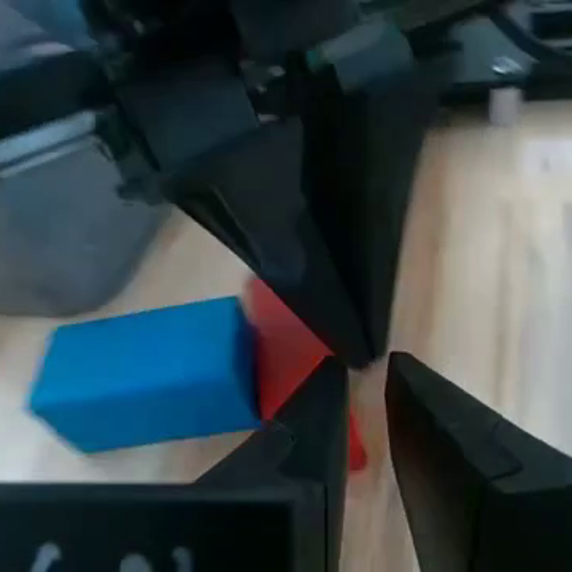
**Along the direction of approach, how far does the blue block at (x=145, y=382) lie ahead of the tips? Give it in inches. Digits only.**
1.1

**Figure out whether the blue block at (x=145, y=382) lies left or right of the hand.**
left

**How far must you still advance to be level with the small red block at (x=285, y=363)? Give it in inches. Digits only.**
2.1

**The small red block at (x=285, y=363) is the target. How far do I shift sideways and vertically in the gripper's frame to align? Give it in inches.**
0.8 left / 1.0 down

